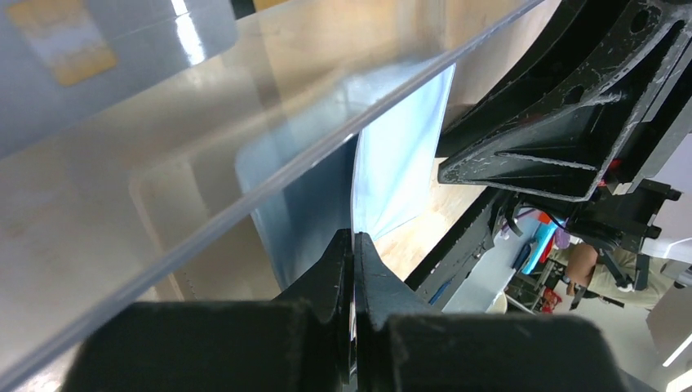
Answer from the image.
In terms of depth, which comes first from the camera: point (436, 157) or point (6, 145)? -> Point (6, 145).
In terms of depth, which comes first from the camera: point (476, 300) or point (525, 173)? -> Point (525, 173).
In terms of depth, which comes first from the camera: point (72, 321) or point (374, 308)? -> Point (374, 308).
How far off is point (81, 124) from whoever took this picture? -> Approx. 7.7 centimetres.
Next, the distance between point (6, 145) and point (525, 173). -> Approx. 21.1 centimetres.
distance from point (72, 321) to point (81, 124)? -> Approx. 5.5 centimetres.
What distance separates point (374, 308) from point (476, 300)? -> Approx. 64.2 centimetres.
